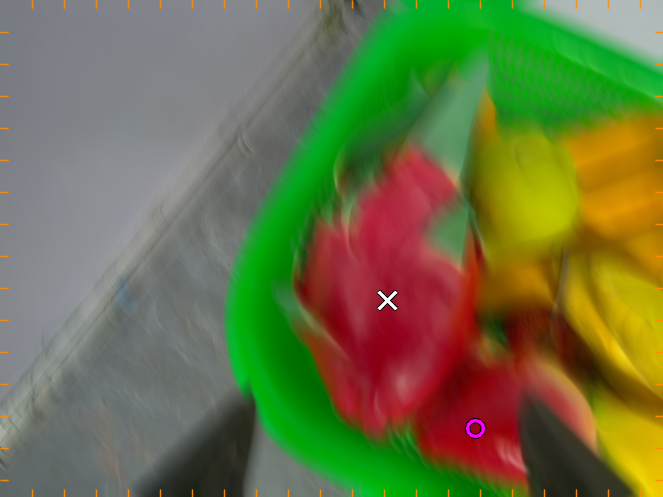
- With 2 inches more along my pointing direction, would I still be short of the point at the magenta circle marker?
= No.
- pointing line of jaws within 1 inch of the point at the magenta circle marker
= No.
